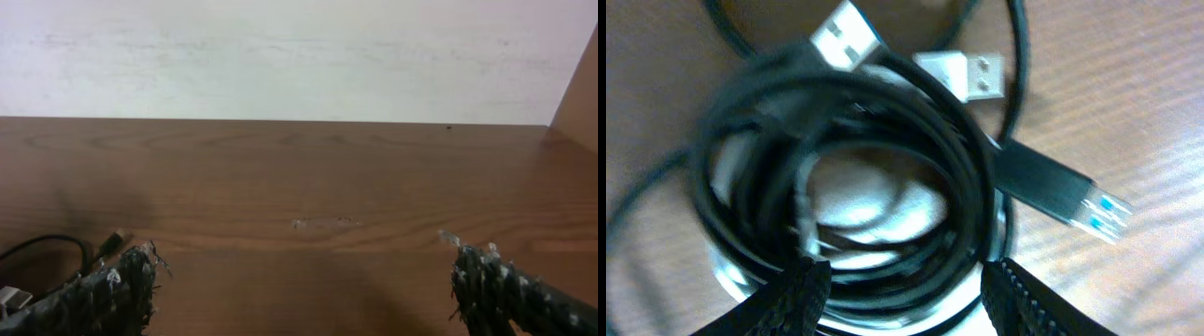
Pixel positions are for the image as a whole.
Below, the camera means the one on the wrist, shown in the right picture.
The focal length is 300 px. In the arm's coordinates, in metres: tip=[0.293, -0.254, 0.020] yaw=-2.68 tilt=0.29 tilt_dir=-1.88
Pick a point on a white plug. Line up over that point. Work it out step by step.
White plug: pixel (966, 76)
Where the gripper would land: (889, 234)
Offset right in the image ≈ 0.027 m
Offset up in the image ≈ 0.061 m
Image right, in the arm's axes = (cos(yaw), sin(yaw)) = (cos(-2.68), sin(-2.68)) = (-0.895, -0.445)
Image up, in the arm's axes = (-sin(yaw), cos(yaw)) = (0.445, -0.895)
Move = offset right × image right + offset up × image up = 0.027 × (-0.895, -0.445) + 0.061 × (0.445, -0.895) = (0.003, -0.067) m
Goal = tip + move = (0.293, -0.254) + (0.003, -0.067) = (0.296, -0.321) m
Distance to move = √(0.003² + (-0.067)²) = 0.067 m
Lined up before moving (within 0.02 m)? 0.067 ≥ 0.02, so no
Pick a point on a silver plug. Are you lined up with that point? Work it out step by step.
Silver plug: pixel (843, 33)
Where the gripper would land: (889, 234)
Offset right in the image ≈ -0.014 m
Offset up in the image ≈ 0.074 m
Image right, in the arm's axes = (cos(yaw), sin(yaw)) = (cos(-2.68), sin(-2.68)) = (-0.895, -0.445)
Image up, in the arm's axes = (-sin(yaw), cos(yaw)) = (0.445, -0.895)
Move = offset right × image right + offset up × image up = -0.014 × (-0.895, -0.445) + 0.074 × (0.445, -0.895) = (0.045, -0.060) m
Goal = tip + move = (0.293, -0.254) + (0.045, -0.060) = (0.338, -0.314) m
Distance to move = √(0.045² + (-0.060)²) = 0.075 m
Lined up (within 0.02 m)? 0.075 ≥ 0.02, so no
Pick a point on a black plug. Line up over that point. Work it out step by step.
Black plug: pixel (1054, 186)
Where the gripper would land: (889, 234)
Offset right in the image ≈ 0.067 m
Offset up in the image ≈ 0.019 m
Image right, in the arm's axes = (cos(yaw), sin(yaw)) = (cos(-2.68), sin(-2.68)) = (-0.895, -0.445)
Image up, in the arm's axes = (-sin(yaw), cos(yaw)) = (0.445, -0.895)
Move = offset right × image right + offset up × image up = 0.067 × (-0.895, -0.445) + 0.019 × (0.445, -0.895) = (-0.052, -0.047) m
Goal = tip + move = (0.293, -0.254) + (-0.052, -0.047) = (0.241, -0.301) m
Distance to move = √((-0.052)² + (-0.047)²) = 0.070 m
Lined up before moving (within 0.02 m)? 0.070 ≥ 0.02, so no
